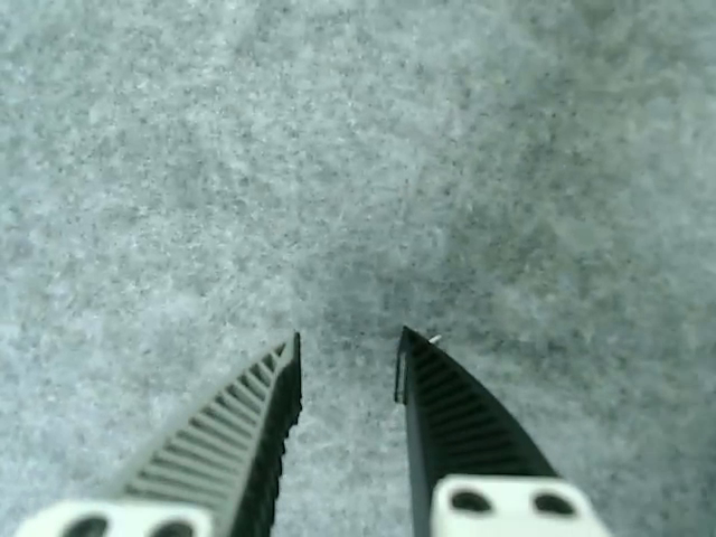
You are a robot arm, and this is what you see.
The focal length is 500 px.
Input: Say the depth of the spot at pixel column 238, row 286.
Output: 0.14 m.
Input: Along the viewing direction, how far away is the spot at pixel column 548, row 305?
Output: 0.13 m.
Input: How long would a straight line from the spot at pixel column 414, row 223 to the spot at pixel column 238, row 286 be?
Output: 0.05 m.
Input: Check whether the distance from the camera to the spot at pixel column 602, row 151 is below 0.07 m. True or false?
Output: False.
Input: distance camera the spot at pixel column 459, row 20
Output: 0.13 m.
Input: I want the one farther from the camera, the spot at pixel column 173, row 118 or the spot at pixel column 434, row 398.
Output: The spot at pixel column 173, row 118.
